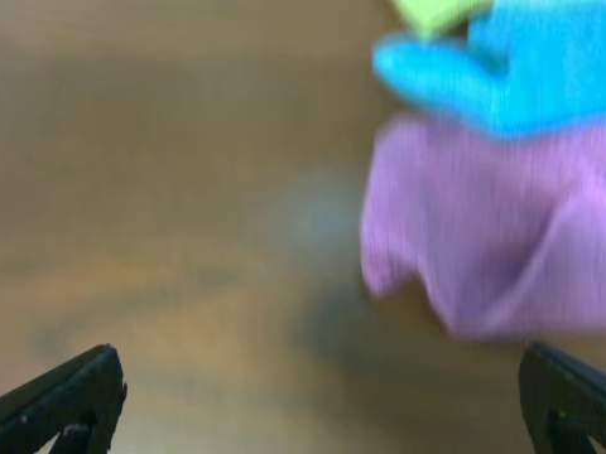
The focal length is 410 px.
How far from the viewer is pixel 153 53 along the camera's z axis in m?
0.325

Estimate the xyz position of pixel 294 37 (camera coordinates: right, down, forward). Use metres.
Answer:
(-0.006, -0.153, 0.329)

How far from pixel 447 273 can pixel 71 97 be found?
0.290m

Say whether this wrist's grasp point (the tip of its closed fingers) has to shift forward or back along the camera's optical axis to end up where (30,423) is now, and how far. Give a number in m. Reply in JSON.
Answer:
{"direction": "back", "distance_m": 0.025}

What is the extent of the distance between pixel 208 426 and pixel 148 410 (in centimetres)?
3.2

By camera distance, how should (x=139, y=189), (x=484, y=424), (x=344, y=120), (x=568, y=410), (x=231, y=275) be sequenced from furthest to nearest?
1. (x=344, y=120)
2. (x=139, y=189)
3. (x=231, y=275)
4. (x=484, y=424)
5. (x=568, y=410)

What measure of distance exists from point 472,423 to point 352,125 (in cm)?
19.5

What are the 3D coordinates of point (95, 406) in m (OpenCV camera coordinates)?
(-0.044, 0.038, 0.088)

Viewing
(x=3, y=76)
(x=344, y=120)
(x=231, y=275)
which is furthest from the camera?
(x=3, y=76)

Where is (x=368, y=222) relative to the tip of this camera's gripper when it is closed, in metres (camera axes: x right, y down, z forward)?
(0.033, -0.037, 0.125)

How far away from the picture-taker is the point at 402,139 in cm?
25.1

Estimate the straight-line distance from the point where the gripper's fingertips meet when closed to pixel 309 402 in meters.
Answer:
0.122

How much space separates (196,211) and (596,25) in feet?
0.867

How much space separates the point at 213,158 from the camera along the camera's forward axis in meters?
0.276

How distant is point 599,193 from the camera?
9.09 inches

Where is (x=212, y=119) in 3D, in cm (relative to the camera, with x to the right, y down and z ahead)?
(-6.4, -7.7, 29.2)

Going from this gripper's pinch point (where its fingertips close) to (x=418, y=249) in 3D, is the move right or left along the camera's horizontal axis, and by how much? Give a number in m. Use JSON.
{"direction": "right", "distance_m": 0.059}

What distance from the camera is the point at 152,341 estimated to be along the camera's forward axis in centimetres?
22.2

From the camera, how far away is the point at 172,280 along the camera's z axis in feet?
0.778

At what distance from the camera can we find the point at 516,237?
0.764 ft

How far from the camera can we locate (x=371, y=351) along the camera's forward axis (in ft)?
0.706

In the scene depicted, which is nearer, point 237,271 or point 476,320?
point 476,320

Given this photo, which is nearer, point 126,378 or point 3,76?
point 126,378

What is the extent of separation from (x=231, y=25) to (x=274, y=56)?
5.2 centimetres

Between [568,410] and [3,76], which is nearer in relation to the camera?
[568,410]

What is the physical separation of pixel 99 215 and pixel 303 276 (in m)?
0.135

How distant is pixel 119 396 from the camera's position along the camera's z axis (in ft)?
0.321
